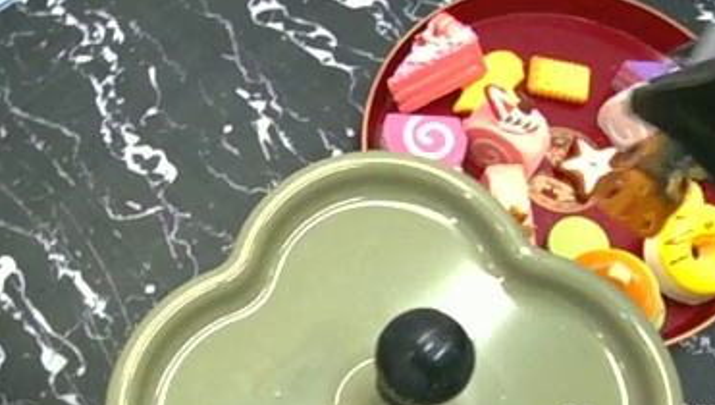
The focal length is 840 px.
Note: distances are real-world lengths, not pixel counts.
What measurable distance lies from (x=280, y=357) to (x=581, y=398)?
0.368 ft

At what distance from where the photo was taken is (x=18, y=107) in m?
0.615

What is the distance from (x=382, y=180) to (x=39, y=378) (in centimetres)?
31.6

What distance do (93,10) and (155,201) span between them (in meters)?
0.174

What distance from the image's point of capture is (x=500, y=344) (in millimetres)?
314

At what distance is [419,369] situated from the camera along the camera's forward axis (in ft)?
0.762

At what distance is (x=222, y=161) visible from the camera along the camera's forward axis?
0.613 meters

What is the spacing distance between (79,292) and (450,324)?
38.6cm

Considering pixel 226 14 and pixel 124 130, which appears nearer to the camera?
pixel 124 130

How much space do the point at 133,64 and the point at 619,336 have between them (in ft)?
1.481

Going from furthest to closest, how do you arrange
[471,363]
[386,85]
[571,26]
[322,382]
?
[571,26], [386,85], [322,382], [471,363]

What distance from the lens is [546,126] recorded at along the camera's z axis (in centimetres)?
60.1

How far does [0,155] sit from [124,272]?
0.131 m

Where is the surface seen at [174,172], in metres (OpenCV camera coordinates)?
(-0.133, -0.021, 0.605)

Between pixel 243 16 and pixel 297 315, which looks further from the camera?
pixel 243 16

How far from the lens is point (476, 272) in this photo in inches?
12.86

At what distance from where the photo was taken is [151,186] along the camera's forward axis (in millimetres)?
598

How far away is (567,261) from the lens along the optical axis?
0.322 meters

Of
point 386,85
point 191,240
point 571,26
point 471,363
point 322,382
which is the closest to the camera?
point 471,363

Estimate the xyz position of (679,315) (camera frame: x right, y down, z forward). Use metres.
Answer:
(0.224, 0.080, 0.589)

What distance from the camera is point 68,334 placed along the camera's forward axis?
1.778 ft

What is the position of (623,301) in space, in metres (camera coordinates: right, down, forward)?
(0.099, 0.038, 0.316)

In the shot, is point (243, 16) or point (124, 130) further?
point (243, 16)
